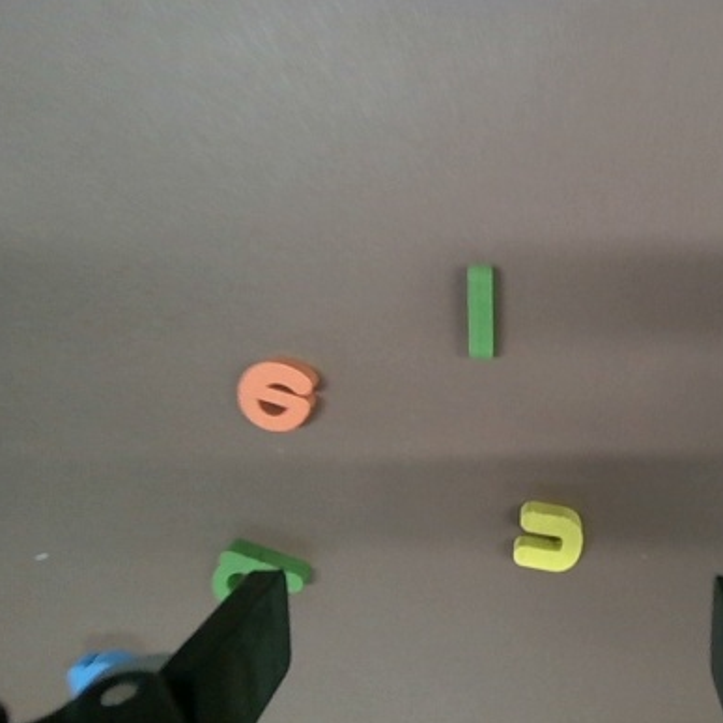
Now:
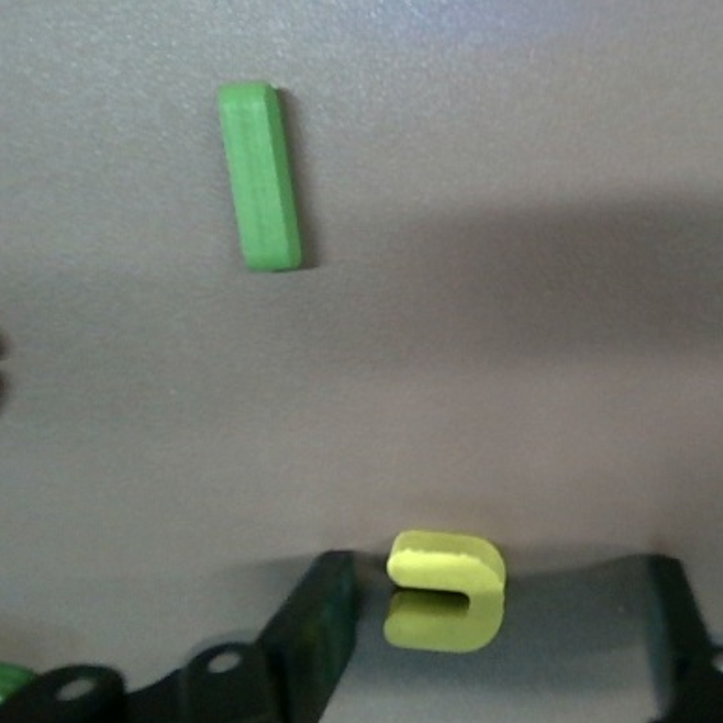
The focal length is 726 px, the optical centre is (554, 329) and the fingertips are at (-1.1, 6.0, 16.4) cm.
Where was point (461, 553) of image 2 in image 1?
[561, 515]
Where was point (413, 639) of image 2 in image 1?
[529, 561]
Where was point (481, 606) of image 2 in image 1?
[568, 546]
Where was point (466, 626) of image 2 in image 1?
[559, 556]
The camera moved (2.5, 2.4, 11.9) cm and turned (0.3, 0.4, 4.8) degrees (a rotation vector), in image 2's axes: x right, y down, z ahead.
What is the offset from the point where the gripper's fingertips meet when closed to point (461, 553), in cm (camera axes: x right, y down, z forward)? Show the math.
Match in image 1: (561, 515)
Lens distortion: small
With the camera's turn undone = (561, 515) rotated by (-0.3, -0.4, -4.8) degrees = (572, 518)
Parallax in x = 572 - 461 = 111 px
Pixels from centre = 572 - 554 = 18 px
Depth = (focal length * move right - pixels from centre * move ahead) / parallax = (726 * 2.5 - 18 * 11.9) / 111 = (1815 - 214.2) / 111 = 1600.8 / 111 = 14.4 cm
Right of the camera = (x - centre x) * depth / focal length = (461 - 554) * 14.4 / 726 = -1.8 cm
Down from the camera = (y - centre y) * depth / focal length = (553 - 329) * 14.4 / 726 = 4.4 cm
Offset = (right, down, depth) - fingertips = (-1.8, 4.4, 14.4) - (-1.1, 6.0, 16.4) = (-0.7, -1.6, -2.0) cm
Between the fingers? maybe
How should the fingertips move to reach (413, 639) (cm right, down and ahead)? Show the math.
Match in image 1: (529, 561)
Lens distortion: small
With the camera's turn undone = (529, 561) rotated by (-0.3, -0.4, -4.8) degrees = (544, 567)
Parallax in x = 544 - 413 = 131 px
Pixels from centre = 544 - 554 = -10 px
Depth = (focal length * move right - pixels from centre * move ahead) / parallax = (726 * 2.5 - (-10) * 11.9) / 131 = (1815 - (-119)) / 131 = 1934 / 131 = 14.8 cm
Right of the camera = (x - centre x) * depth / focal length = (413 - 554) * 14.8 / 726 = -2.9 cm
Down from the camera = (y - centre y) * depth / focal length = (639 - 329) * 14.8 / 726 = 6.3 cm
Offset = (right, down, depth) - fingertips = (-2.9, 6.3, 14.8) - (-1.1, 6.0, 16.4) = (-1.8, 0.3, -1.6) cm
Between the fingers? yes
